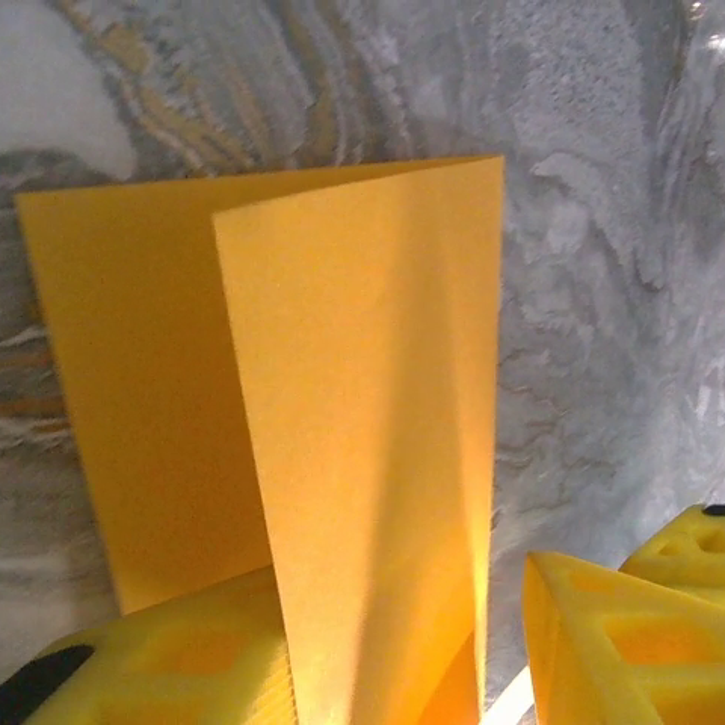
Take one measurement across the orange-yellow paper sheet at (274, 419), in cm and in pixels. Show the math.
Actual size ≈ 6.2 cm
Edge pixels: (259, 176), (290, 658)
Size in pixels = √((290 - 259)² + (658 - 176)²) = 483 px
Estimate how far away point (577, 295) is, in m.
0.18
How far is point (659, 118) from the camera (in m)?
0.20
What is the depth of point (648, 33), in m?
0.17
